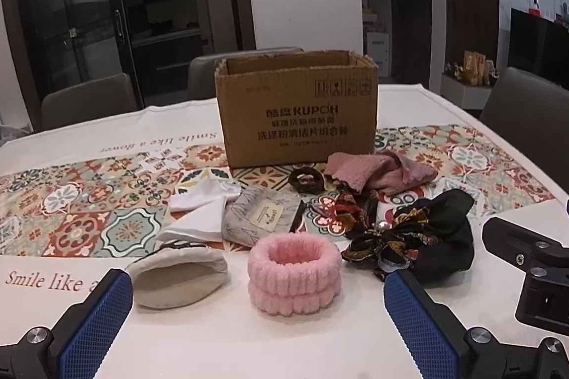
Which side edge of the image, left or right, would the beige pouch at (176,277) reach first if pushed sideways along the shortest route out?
left
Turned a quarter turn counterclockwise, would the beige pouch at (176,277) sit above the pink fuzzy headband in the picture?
no
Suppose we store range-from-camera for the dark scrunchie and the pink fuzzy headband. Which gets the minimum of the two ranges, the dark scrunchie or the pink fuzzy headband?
the pink fuzzy headband
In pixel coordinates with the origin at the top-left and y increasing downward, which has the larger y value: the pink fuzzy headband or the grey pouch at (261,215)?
the pink fuzzy headband
